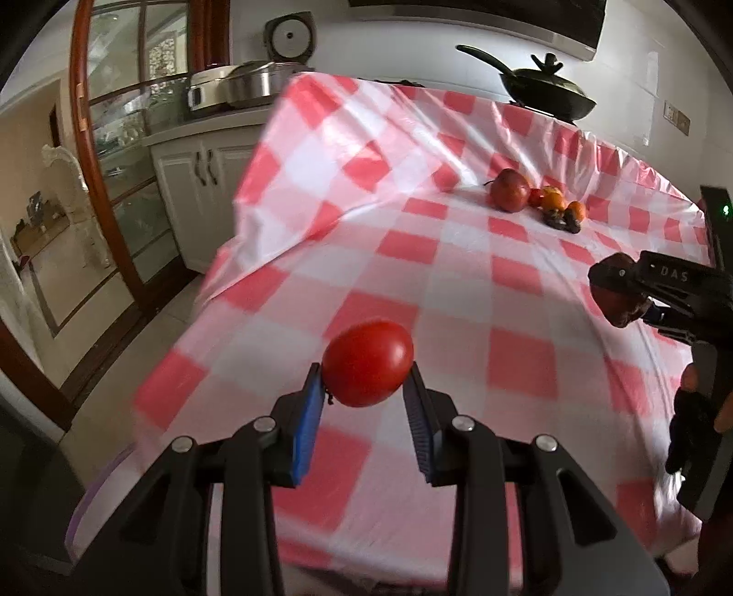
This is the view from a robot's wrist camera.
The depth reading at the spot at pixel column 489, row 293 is 23 cm.
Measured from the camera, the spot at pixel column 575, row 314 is 21 cm away.
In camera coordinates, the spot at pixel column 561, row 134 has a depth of 35 cm.
